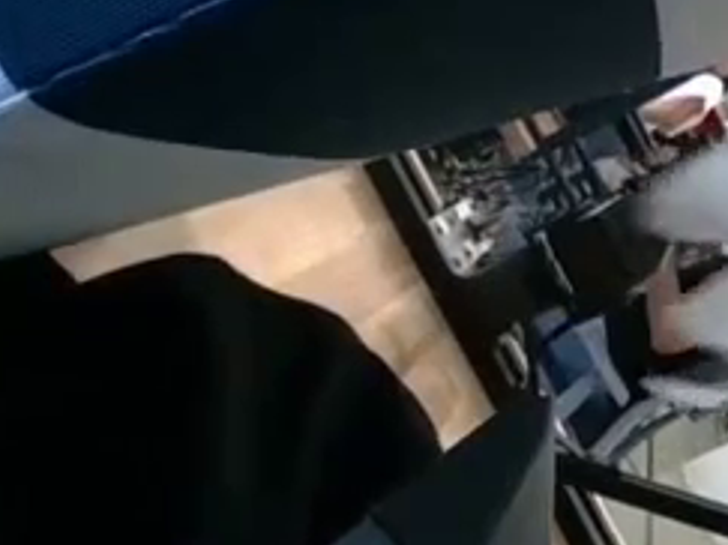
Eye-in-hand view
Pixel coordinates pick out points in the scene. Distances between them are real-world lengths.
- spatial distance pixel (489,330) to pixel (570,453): 5.0 in
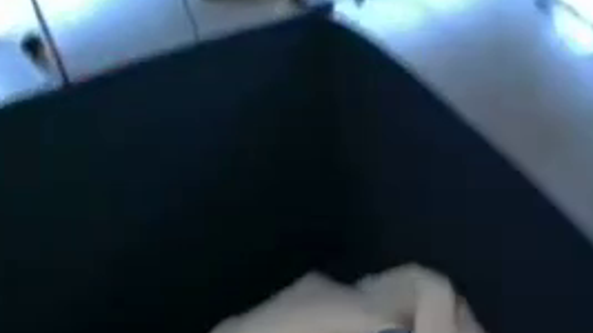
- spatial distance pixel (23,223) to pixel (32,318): 2.5 in
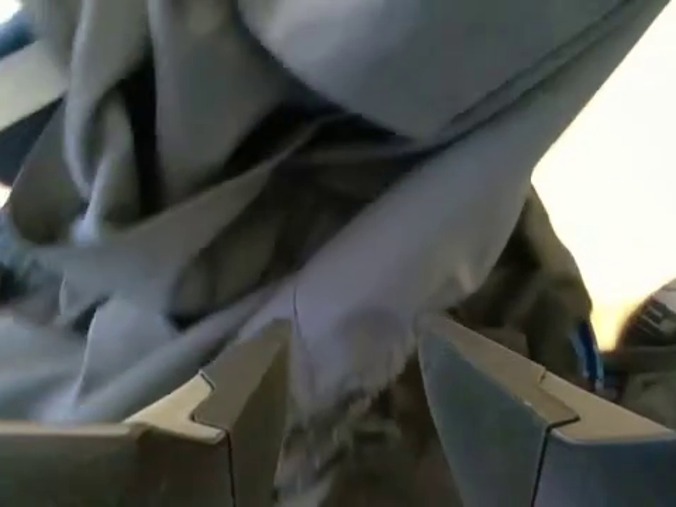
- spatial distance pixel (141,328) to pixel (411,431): 7.2 in
